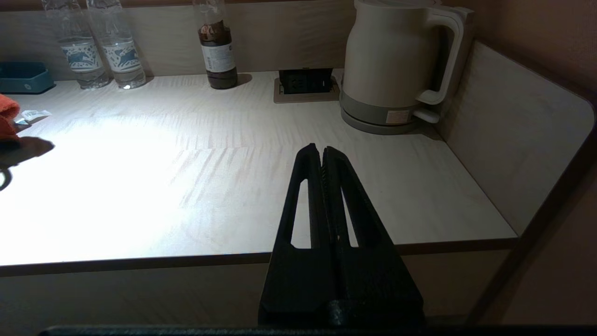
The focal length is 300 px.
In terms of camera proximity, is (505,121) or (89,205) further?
(89,205)

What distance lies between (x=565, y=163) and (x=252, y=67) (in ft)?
2.048

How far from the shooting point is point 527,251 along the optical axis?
0.332m

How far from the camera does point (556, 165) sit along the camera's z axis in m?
0.278

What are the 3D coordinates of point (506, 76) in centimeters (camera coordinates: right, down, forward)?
(22.8, -10.2, 33.1)

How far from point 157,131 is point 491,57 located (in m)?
0.509

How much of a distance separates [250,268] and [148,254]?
11.0 cm

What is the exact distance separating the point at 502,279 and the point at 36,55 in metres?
0.982

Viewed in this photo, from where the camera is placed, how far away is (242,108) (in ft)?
1.911

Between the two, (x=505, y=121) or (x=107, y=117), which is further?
(x=107, y=117)

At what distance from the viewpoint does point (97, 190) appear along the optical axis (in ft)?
1.329

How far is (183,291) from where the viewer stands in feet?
1.140

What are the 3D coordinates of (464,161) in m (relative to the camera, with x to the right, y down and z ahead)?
(0.232, -0.010, 0.425)

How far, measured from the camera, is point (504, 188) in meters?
0.349

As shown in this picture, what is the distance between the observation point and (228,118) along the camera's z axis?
1.816 ft

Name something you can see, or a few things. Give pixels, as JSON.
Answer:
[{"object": "cloth", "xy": [6, 119]}]

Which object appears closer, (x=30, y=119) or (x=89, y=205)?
(x=89, y=205)

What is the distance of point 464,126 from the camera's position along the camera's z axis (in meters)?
0.418
